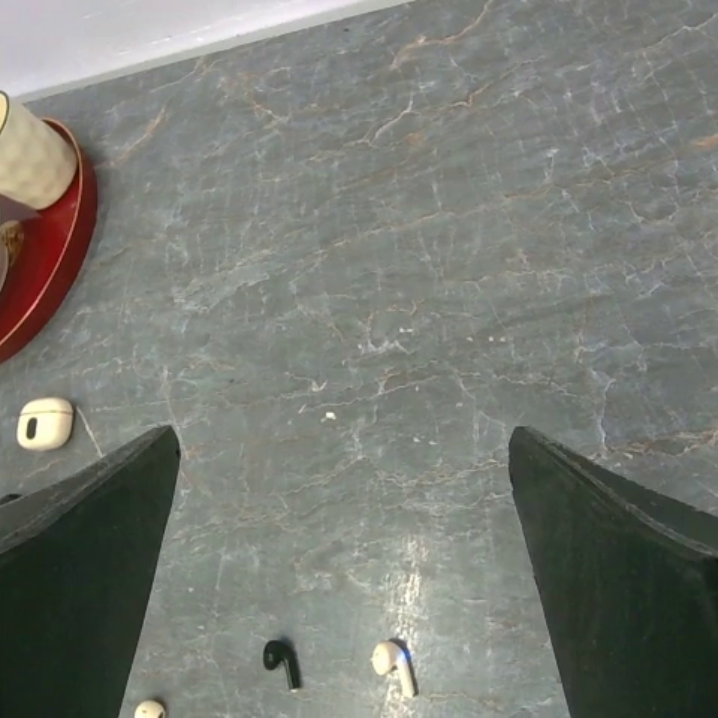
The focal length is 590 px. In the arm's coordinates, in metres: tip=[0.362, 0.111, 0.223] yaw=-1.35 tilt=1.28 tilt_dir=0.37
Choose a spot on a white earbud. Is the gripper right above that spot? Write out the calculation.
White earbud: pixel (391, 657)
Going straight down, the gripper lands at: (512, 522)
Offset right in the picture ≈ -0.072 m
Offset up in the picture ≈ -0.069 m
Picture right, in the arm's axes = (cos(yaw), sin(yaw)) = (cos(-1.35), sin(-1.35)) = (0.219, -0.976)
Picture up, in the arm's axes = (-sin(yaw), cos(yaw)) = (0.976, 0.219)
Move = offset right · picture right + offset up · picture up = -0.072 · (0.219, -0.976) + (-0.069) · (0.976, 0.219) = (-0.083, 0.055) m
Target = tip + move = (0.362, 0.111) + (-0.083, 0.055) = (0.279, 0.166) m
Distance to move = √((-0.083)² + 0.055²) = 0.100 m
Lined up (within 0.02 m)? 0.100 ≥ 0.02, so no
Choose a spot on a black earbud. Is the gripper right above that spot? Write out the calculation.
Black earbud: pixel (278, 651)
Going straight down, the gripper lands at: (512, 522)
Offset right in the picture ≈ -0.148 m
Offset up in the picture ≈ -0.069 m
Picture right, in the arm's axes = (cos(yaw), sin(yaw)) = (cos(-1.35), sin(-1.35)) = (0.219, -0.976)
Picture up, in the arm's axes = (-sin(yaw), cos(yaw)) = (0.976, 0.219)
Move = offset right · picture right + offset up · picture up = -0.148 · (0.219, -0.976) + (-0.069) · (0.976, 0.219) = (-0.100, 0.129) m
Target = tip + move = (0.362, 0.111) + (-0.100, 0.129) = (0.262, 0.240) m
Distance to move = √((-0.100)² + 0.129²) = 0.163 m
Lined up (within 0.02 m)? 0.163 ≥ 0.02, so no
